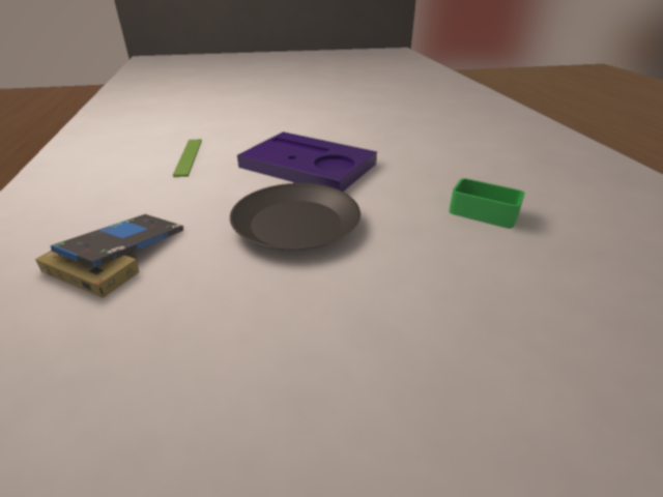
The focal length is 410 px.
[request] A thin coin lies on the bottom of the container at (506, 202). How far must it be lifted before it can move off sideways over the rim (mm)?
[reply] 24
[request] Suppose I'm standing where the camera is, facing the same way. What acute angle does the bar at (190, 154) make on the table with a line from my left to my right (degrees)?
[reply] 83
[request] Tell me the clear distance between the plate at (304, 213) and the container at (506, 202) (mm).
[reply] 102
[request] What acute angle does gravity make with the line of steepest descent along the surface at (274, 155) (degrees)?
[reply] 90
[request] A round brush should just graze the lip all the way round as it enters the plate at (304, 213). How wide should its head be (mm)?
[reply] 130
